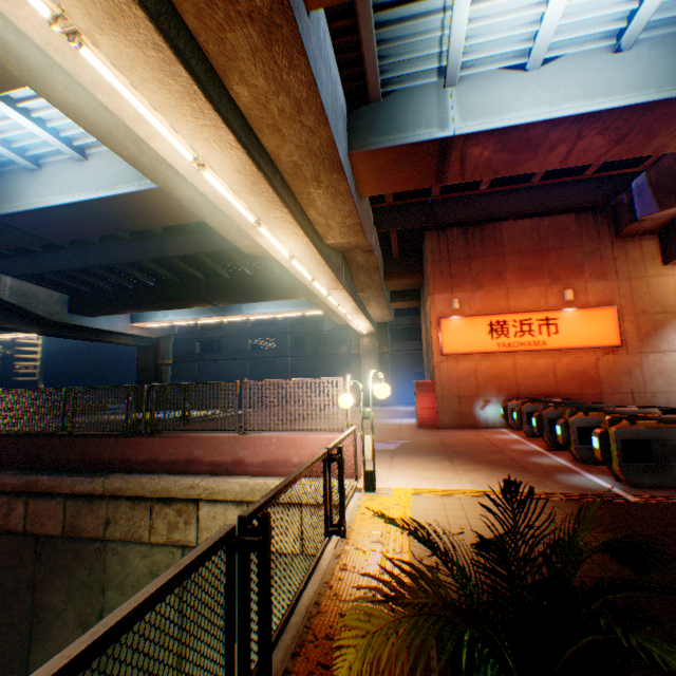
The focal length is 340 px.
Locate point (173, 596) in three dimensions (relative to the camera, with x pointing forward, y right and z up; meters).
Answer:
(7.44, -3.62, -5.69)

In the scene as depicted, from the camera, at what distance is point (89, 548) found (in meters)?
8.01

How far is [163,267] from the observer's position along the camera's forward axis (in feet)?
66.9

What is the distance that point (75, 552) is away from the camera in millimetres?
8070

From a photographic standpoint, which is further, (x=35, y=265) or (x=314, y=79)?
(x=35, y=265)

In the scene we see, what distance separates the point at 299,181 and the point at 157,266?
15679mm

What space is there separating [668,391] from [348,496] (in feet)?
45.9

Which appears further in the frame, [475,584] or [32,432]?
[32,432]

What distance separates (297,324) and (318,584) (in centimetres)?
4108

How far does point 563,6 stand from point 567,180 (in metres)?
7.39

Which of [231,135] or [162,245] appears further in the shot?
[162,245]

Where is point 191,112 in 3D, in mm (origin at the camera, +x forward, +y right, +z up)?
(5125, -2218, 3419)

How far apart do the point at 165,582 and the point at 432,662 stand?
157 cm

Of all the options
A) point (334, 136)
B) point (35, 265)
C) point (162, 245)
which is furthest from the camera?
point (35, 265)

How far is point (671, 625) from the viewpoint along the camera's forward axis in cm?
276

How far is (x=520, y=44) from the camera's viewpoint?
7355 mm

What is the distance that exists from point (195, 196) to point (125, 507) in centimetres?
766

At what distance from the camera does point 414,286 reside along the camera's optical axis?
20.4m

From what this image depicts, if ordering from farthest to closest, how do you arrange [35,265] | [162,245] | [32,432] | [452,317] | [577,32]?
[35,265] > [162,245] > [452,317] > [32,432] > [577,32]

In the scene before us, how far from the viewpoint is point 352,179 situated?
29.1 ft

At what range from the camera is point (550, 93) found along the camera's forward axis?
750cm

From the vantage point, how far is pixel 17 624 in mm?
8188

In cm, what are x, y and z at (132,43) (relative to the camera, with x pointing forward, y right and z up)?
(408, -248, 355)
